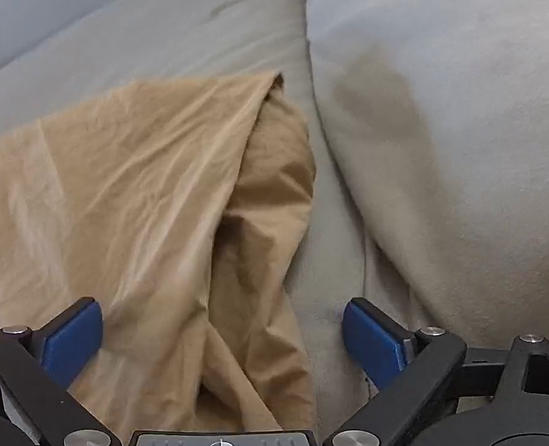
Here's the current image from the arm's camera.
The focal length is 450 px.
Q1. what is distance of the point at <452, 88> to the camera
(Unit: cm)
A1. 19.2 centimetres

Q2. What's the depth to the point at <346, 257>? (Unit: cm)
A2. 19.8 centimetres

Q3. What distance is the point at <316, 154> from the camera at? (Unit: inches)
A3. 9.8 inches

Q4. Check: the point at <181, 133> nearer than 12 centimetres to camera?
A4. no

